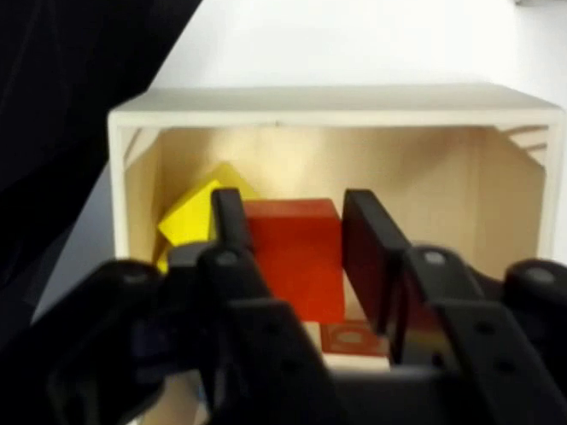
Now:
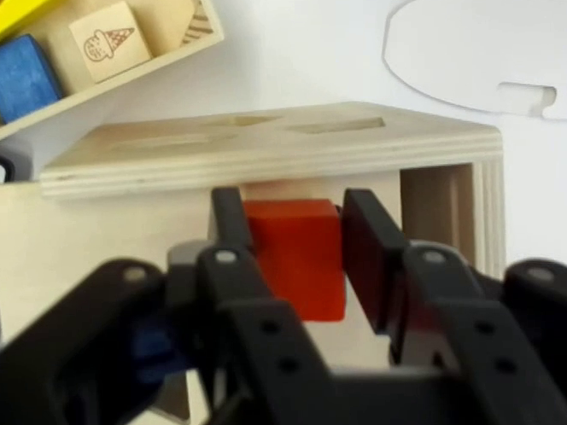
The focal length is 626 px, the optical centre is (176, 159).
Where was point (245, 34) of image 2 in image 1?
hidden
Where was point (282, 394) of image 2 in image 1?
on the gripper
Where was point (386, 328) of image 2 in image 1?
on the gripper
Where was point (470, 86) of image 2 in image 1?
out of view
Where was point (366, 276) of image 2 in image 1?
on the gripper
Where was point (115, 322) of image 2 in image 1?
on the gripper
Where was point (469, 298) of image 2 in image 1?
on the gripper
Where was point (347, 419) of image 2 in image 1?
on the gripper
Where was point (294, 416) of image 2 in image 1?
on the gripper
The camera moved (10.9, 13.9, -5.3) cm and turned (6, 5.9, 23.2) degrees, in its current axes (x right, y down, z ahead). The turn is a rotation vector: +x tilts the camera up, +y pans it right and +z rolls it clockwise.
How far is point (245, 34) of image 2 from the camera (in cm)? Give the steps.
Same point in image 1: hidden, so can't triangulate
Estimated depth ≈ 31.6 cm
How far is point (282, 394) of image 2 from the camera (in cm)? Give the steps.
Same point in image 1: it moves with the camera, so can't triangulate
Estimated depth ≈ 8.1 cm
